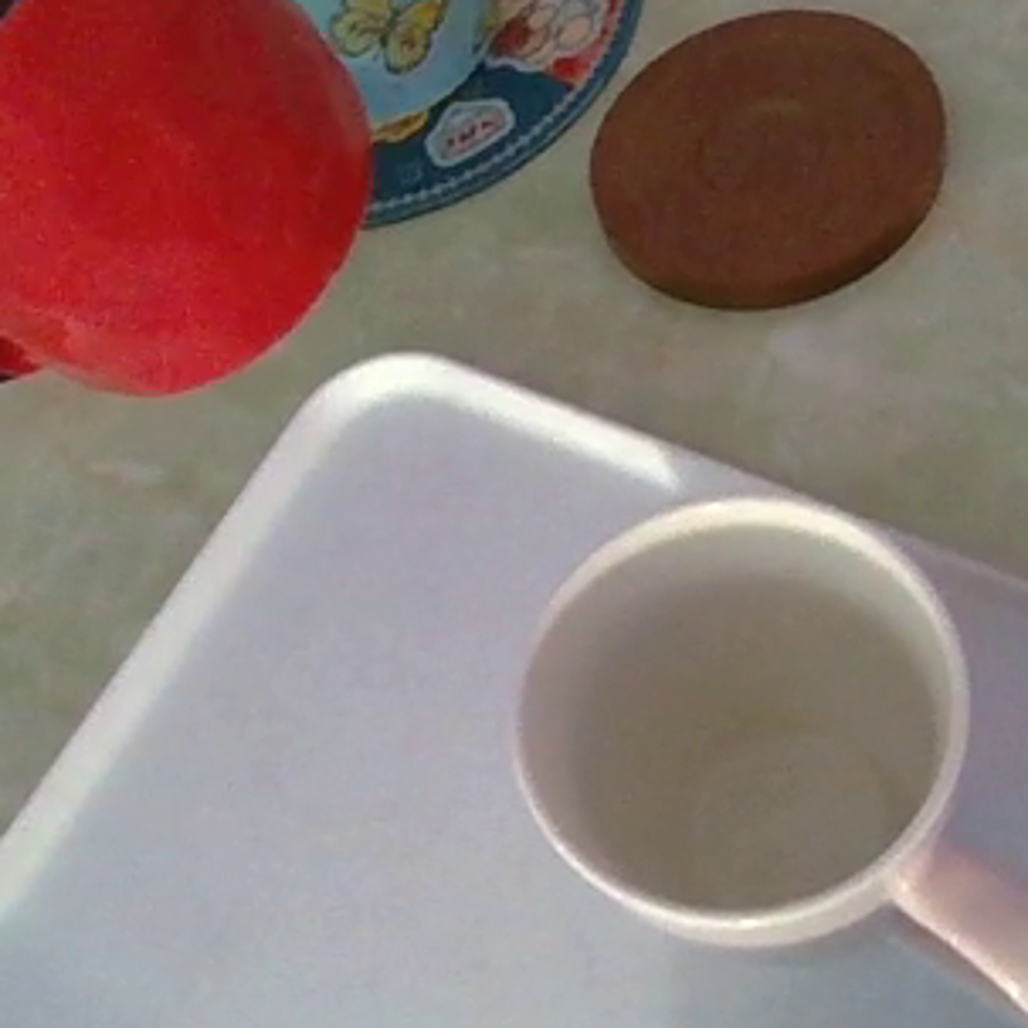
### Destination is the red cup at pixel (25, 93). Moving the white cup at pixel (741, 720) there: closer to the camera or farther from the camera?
closer

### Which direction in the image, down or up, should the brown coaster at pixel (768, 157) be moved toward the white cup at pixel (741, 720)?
down

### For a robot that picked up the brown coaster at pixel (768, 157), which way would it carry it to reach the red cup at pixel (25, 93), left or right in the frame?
left

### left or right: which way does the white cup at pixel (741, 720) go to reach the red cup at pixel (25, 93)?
left

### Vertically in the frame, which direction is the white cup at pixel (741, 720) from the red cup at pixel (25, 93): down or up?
down

